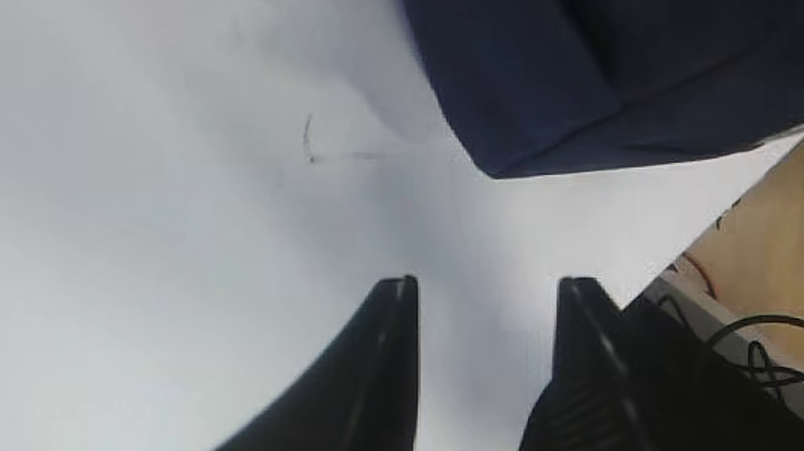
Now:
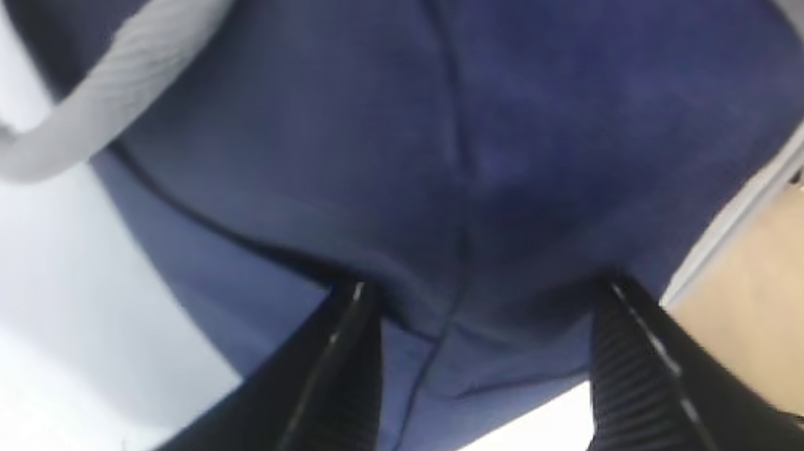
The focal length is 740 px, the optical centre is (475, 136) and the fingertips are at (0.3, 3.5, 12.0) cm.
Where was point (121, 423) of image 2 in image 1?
[306, 92]
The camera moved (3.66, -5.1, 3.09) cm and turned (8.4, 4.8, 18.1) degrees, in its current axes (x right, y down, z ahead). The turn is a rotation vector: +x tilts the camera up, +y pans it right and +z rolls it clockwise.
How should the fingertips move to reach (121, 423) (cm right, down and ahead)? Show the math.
Match in image 1: (306, 92)
Lens distortion: small
Corrected for the turn = (306, 92) rotated by (-8.4, -4.8, -18.1) degrees = (251, 266)
Shift in y = 266 − 423 = -157 px
Pixels from centre = 266 − 136 = 130 px
Depth = (focal length × move down − pixels from centre × move ahead) / shift = (740 × (-5.1) − 130 × 3.09) / (-157) = (-3774 − 401.7) / (-157) = -4175.7 / (-157) = 26.6 cm
Right of the camera ≈ -12.6 cm
Down from the camera ≈ 10.2 cm
From the fingertips = (right, down, depth) − fingertips = (-12.6, 10.2, 26.6) − (0.3, 3.5, 12.0) = (-12.9, 6.7, 14.6) cm
Is that point where the fingertips would close? no
